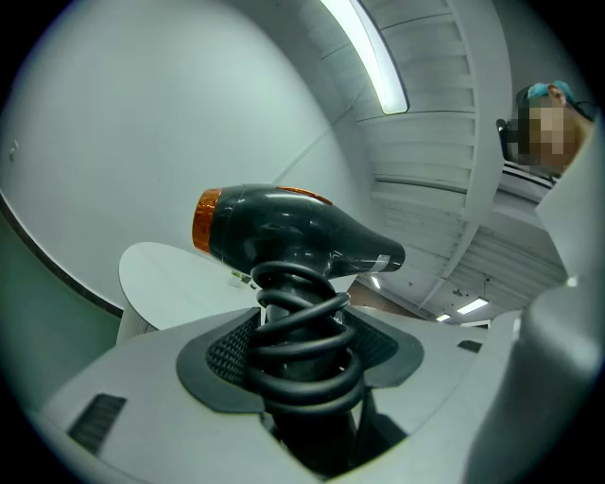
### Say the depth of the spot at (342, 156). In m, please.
I'd estimate 1.223 meters.

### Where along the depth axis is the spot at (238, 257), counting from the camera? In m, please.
Approximately 0.108 meters.

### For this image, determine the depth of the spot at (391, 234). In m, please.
It's about 2.529 meters away.

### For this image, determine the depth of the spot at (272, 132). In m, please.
0.786 meters or so.

